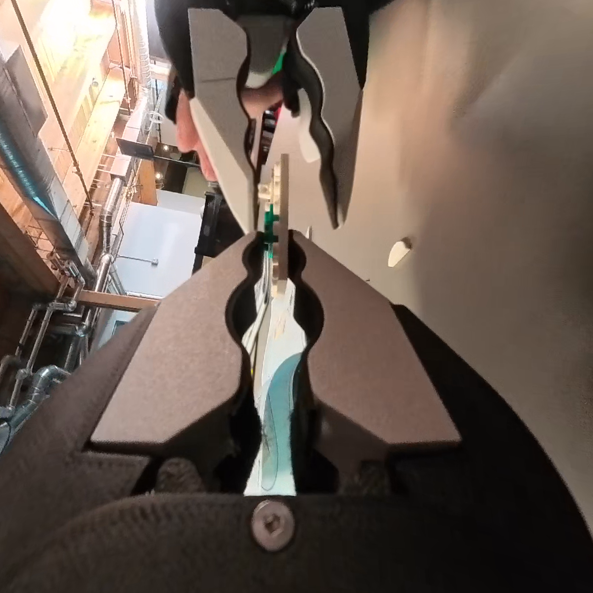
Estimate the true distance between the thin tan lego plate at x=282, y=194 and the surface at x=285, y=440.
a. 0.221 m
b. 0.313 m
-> a
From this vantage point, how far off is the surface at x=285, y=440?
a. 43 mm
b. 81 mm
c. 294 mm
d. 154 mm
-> c
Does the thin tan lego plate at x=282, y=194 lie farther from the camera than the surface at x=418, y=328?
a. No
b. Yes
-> b
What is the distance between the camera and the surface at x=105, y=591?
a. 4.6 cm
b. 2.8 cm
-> a
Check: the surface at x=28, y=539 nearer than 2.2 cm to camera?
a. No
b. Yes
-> a
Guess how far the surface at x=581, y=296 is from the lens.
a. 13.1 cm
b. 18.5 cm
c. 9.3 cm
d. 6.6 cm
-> c
